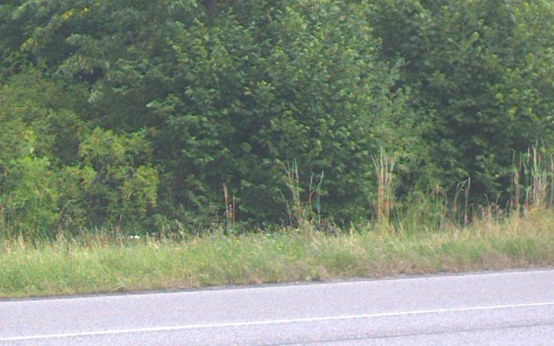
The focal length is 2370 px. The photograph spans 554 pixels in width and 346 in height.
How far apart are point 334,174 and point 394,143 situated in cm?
103

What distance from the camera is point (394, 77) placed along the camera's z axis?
31129mm

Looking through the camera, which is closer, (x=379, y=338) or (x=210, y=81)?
(x=379, y=338)

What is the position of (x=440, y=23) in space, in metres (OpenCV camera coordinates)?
(2.18, -1.98, 31.87)

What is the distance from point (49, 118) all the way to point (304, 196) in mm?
4905

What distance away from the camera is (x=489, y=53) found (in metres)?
31.5

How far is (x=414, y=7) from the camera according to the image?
105ft

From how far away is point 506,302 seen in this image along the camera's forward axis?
1845 centimetres

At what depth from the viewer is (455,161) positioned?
31.3 meters

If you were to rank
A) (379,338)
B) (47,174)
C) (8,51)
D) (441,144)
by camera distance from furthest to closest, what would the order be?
(8,51), (441,144), (47,174), (379,338)

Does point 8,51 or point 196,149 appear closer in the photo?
point 196,149

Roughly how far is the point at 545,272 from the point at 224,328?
20.3 feet

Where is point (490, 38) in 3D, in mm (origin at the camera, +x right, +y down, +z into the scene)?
(2806, -1759, 31308)

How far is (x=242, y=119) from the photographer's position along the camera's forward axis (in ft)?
97.0

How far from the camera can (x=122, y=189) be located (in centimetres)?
2928

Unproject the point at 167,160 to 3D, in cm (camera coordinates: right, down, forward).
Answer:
(-137, -16, 2961)

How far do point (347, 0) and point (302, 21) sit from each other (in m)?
1.15

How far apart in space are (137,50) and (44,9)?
1.40m

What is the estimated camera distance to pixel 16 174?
2902cm

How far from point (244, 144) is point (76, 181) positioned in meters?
2.16

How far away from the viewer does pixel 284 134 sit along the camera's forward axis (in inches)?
1163

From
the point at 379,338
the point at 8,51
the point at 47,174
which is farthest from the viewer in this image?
the point at 8,51
